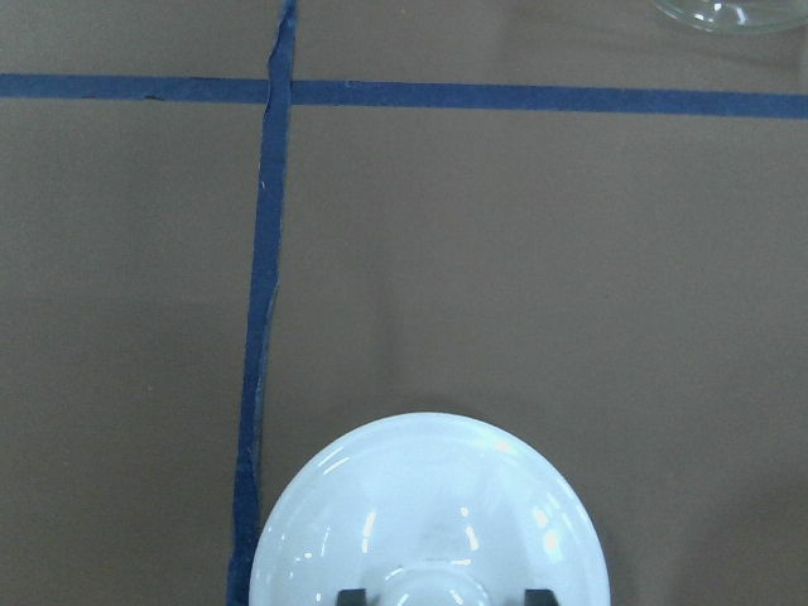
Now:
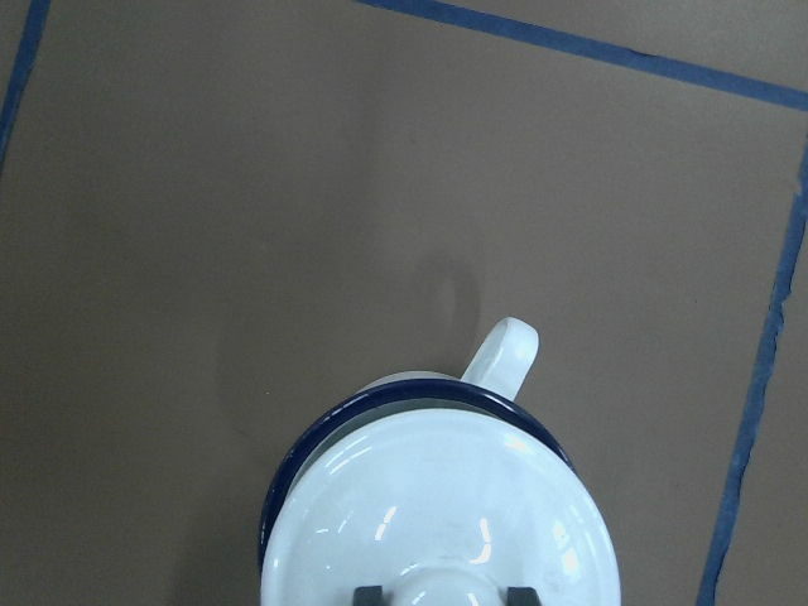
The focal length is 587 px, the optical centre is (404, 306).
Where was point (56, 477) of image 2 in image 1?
out of view
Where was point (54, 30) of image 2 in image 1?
[302, 233]
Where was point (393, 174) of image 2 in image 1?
out of view
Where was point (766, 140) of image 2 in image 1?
out of view
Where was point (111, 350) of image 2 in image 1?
out of view
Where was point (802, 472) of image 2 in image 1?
out of view
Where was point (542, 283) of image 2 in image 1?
out of view
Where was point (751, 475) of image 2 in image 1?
out of view
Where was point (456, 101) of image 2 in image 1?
out of view
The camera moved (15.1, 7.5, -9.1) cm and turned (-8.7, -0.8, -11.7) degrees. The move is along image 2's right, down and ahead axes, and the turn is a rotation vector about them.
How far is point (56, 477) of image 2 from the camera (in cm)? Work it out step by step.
Same point in image 1: out of view, so can't triangulate
Depth ≈ 28.9 cm
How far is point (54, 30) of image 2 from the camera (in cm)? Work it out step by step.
Same point in image 1: (302, 233)
Lens distortion: small
With the camera's turn undone = (302, 233) rotated by (8.7, 0.8, 11.7) degrees = (334, 122)
Disparity in x = 334 - 54 = 280 px
Pixels from centre = 334 - 404 = -70 px
Depth = (focal length × move right - pixels from centre × move ahead) / disparity = (587 × 15.1 - (-70) × (-9.1)) / 280 = (8863.7 - 637) / 280 = 8226.7 / 280 = 29.4 cm
